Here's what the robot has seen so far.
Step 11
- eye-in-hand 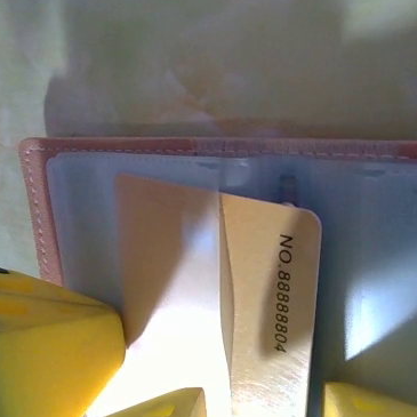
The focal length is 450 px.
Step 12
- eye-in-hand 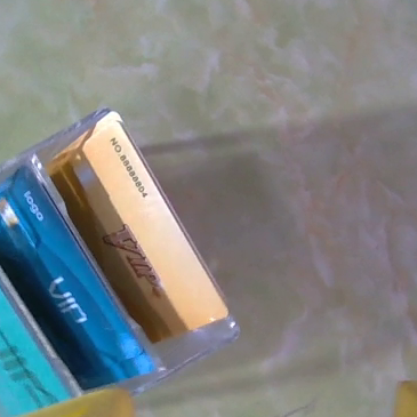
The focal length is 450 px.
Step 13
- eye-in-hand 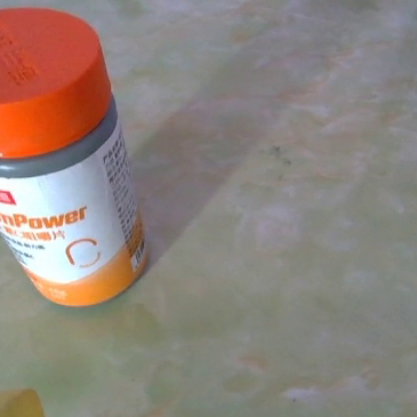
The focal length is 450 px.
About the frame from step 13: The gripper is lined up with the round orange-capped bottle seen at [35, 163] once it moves 7 centimetres left and 4 centimetres up.
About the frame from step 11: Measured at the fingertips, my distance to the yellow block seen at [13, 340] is 5 centimetres.
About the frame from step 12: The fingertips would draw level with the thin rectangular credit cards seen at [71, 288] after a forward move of 8 centimetres.
